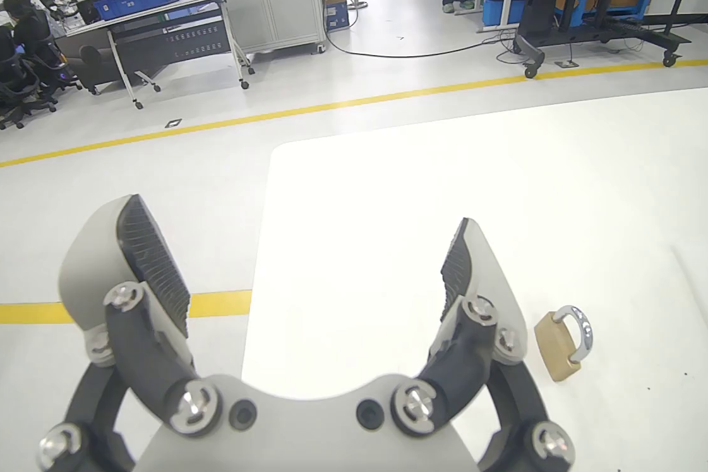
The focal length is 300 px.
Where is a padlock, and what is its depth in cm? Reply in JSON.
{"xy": [560, 352], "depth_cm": 21.8}
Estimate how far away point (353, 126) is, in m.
1.930
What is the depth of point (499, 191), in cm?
37.2
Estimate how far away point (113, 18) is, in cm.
233.2
